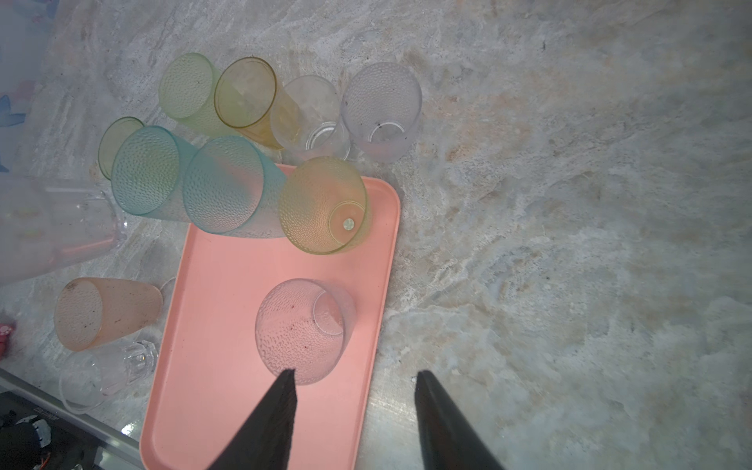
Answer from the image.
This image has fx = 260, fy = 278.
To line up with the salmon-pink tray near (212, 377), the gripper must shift left.
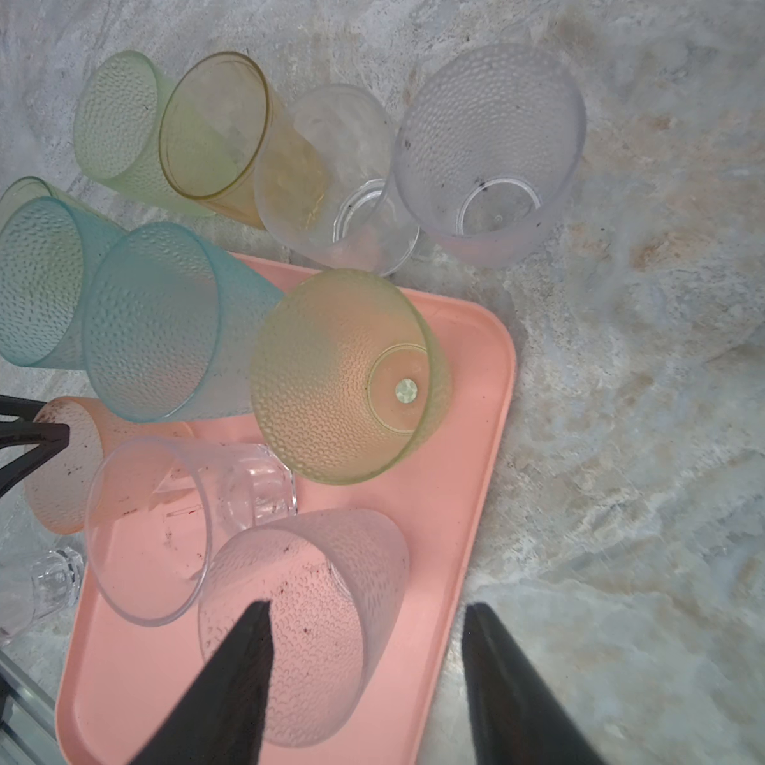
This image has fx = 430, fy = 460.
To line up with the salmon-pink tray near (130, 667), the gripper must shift left.
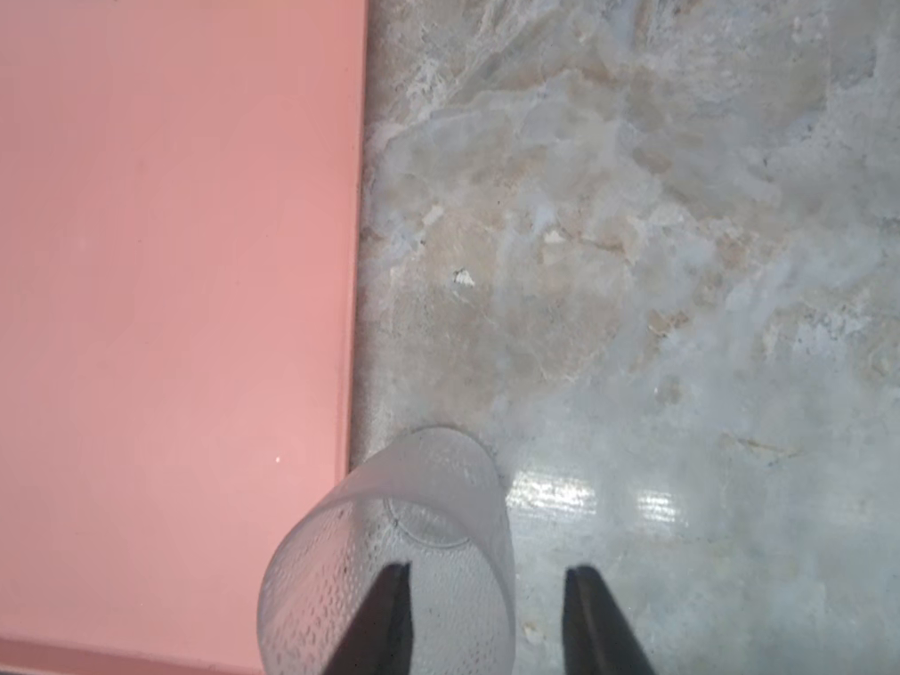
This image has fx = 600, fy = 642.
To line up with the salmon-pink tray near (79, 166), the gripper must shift left.
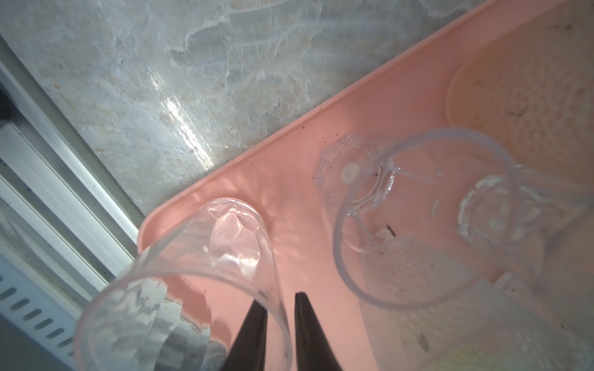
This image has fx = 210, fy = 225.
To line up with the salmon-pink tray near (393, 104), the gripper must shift right.
